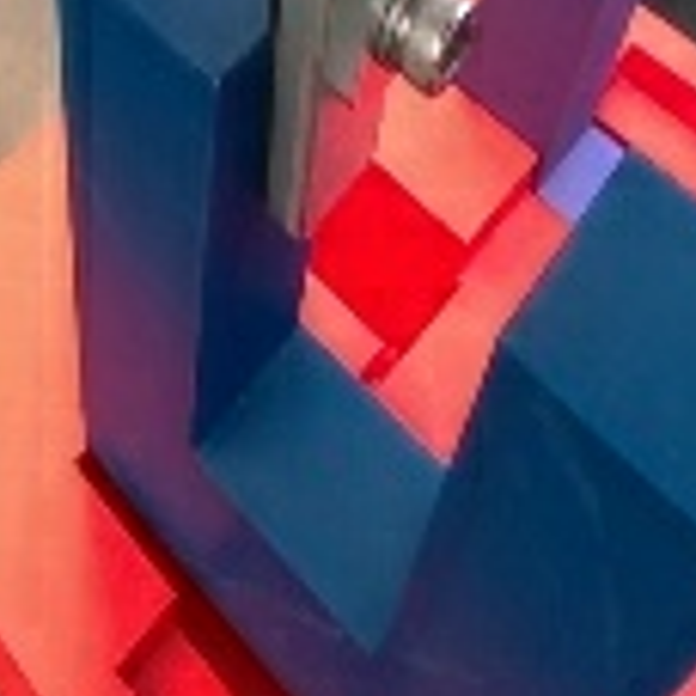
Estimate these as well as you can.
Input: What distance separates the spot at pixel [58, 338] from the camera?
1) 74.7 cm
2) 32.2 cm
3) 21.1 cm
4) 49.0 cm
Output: 3
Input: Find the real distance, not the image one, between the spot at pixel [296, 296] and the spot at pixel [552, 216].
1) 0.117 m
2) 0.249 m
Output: 1
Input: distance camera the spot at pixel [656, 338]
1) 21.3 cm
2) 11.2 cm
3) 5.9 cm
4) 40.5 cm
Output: 2
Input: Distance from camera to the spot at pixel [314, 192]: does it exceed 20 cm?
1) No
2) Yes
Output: 1
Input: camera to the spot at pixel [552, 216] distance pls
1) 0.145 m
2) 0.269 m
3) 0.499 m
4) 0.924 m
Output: 2
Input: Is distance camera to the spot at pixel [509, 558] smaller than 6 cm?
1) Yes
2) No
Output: 2
